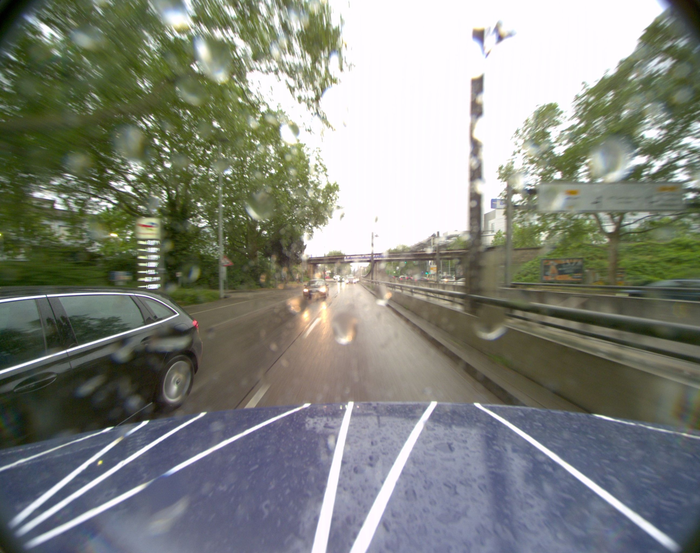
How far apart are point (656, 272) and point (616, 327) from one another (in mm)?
29859

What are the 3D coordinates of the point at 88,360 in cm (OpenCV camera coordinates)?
(-227, 70, 213)

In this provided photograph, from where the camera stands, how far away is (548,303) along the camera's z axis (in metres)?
12.6

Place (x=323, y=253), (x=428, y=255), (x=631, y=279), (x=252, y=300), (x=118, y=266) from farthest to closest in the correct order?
1. (x=323, y=253)
2. (x=428, y=255)
3. (x=631, y=279)
4. (x=118, y=266)
5. (x=252, y=300)

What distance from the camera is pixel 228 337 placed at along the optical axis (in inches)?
280

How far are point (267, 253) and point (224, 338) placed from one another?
35.6 m

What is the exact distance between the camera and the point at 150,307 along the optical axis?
2.95 meters

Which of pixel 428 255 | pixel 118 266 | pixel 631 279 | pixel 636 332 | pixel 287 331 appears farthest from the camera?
pixel 428 255

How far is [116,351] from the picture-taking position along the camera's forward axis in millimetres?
2398

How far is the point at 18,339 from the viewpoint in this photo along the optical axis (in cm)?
177

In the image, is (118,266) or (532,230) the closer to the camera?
(118,266)

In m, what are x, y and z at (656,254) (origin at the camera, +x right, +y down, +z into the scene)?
(37.37, -3.03, 30.07)

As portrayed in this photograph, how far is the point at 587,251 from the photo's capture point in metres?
33.7

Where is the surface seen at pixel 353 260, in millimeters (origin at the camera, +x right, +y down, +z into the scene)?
(509, -4653, 59636)

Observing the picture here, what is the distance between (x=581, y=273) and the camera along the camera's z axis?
28234 millimetres

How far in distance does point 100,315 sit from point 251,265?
1248 inches

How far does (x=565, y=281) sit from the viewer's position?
29030mm

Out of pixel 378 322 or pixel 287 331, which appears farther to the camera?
pixel 378 322

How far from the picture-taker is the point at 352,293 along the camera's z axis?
23980mm

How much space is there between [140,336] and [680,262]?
4689 cm

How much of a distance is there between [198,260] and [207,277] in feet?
11.6

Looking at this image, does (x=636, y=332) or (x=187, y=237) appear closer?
(x=636, y=332)

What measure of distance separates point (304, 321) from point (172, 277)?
72.5 feet
